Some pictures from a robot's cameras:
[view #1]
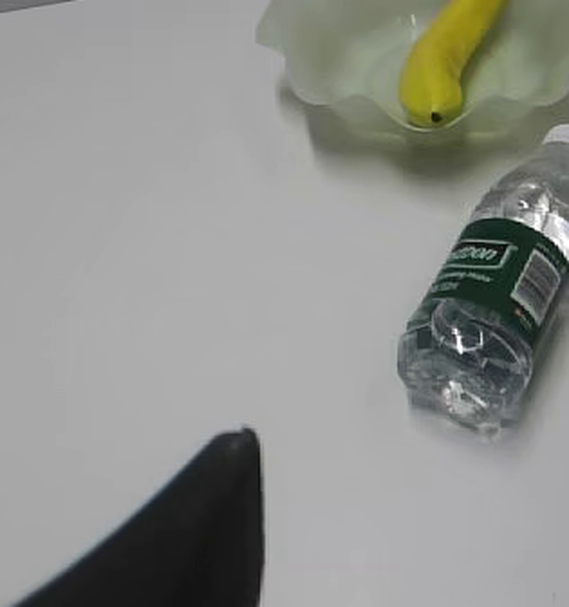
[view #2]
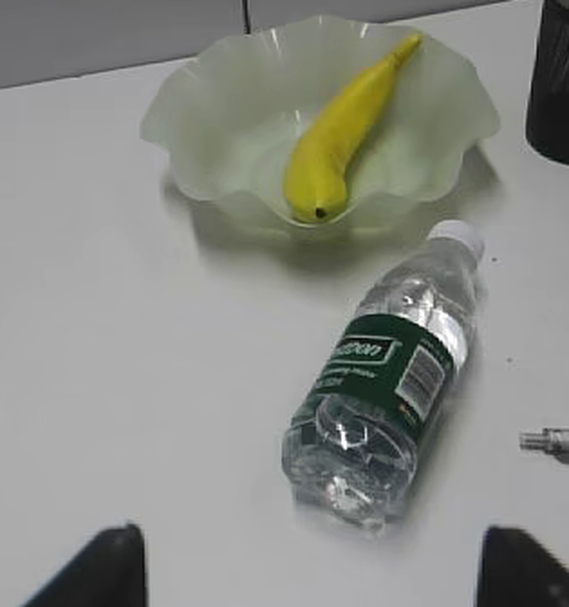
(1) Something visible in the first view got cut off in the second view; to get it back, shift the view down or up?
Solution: down
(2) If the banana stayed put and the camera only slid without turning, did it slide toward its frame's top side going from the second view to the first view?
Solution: no
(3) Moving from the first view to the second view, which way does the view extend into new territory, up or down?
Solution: up
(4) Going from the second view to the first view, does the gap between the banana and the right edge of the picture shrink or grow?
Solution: shrink
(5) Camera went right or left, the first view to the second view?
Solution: right
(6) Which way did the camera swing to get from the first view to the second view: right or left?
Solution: right
